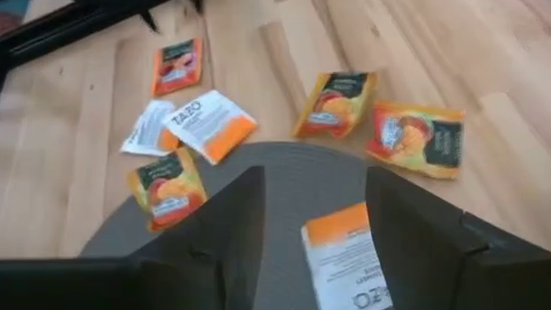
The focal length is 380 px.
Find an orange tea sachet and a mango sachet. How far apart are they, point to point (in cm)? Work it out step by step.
Orange tea sachet: at (337, 100), depth ~ 34.9 cm
Mango sachet: at (417, 140), depth ~ 30.8 cm
Offset in the image plane ~ 7.0 cm
Depth offset = 34.9 - 30.8 = 4.1 cm
Distance = sqrt(offset in the image plane**2 + depth offset**2) = sqrt(7.0**2 + 4.1**2) = 8.1 cm
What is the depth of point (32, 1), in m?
0.666
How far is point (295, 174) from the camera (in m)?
0.330
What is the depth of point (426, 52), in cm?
36.1
